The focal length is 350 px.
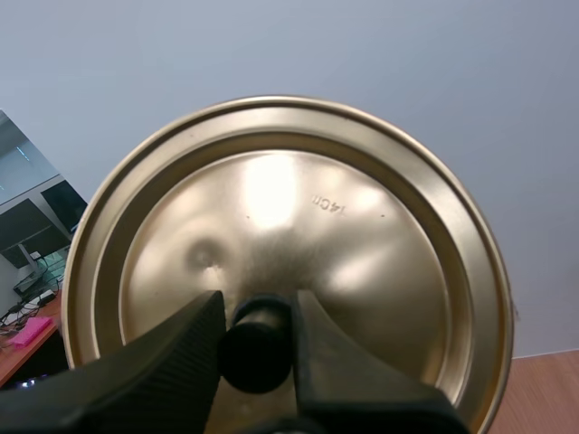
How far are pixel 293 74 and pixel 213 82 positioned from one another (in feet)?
0.30

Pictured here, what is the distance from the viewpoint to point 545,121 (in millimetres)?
365

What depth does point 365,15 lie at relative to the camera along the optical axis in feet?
1.11

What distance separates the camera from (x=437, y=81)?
36.0cm

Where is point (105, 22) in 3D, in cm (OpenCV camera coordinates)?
(-20.7, -21.1, 37.8)

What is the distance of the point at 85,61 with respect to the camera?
1.333 feet

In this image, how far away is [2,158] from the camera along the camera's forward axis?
2.72 m

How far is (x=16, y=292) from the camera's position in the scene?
2295mm

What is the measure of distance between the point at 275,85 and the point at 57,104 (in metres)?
0.29

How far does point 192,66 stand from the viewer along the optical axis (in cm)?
39.0

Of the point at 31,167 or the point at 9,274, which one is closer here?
the point at 9,274

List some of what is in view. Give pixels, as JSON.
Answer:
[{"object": "lid", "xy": [289, 226]}]

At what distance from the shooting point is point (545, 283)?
0.47m

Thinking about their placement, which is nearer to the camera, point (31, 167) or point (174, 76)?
point (174, 76)

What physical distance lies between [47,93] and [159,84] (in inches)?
6.16

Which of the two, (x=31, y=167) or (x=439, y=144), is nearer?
(x=439, y=144)

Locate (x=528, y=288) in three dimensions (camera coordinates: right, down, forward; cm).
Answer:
(32.2, 10.1, 48.2)

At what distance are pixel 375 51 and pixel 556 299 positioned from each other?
42.0cm
